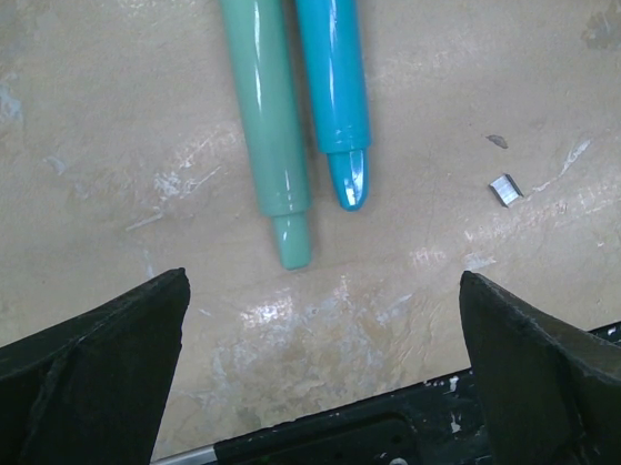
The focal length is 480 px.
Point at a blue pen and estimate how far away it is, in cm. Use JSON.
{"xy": [337, 34], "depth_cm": 25.4}
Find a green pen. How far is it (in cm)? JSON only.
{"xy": [264, 70], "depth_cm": 25.6}
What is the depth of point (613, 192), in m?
0.302
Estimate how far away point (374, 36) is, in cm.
28.5
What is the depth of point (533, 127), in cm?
29.5
